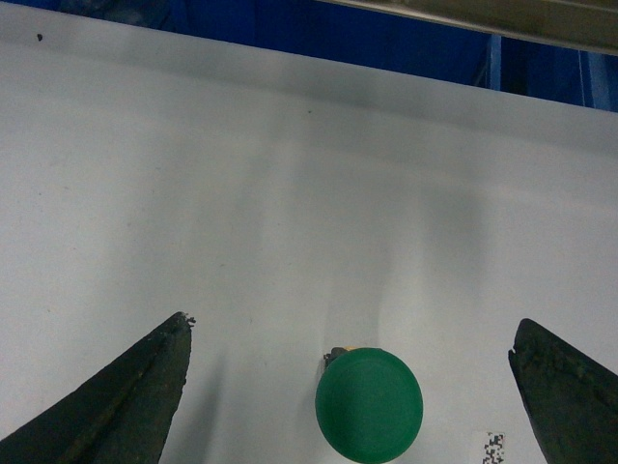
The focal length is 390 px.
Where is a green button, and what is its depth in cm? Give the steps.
Location: (369, 404)
Edges: (315, 405), (423, 405)
Apparent span = 423 - 315 = 108 px
Real span: about 3.8 cm
Depth = focal length * real span / apparent span = 390 * 3.8 / 108 = 13.7 cm
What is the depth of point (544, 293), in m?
0.232
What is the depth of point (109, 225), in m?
0.234
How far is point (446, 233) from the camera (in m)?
0.240
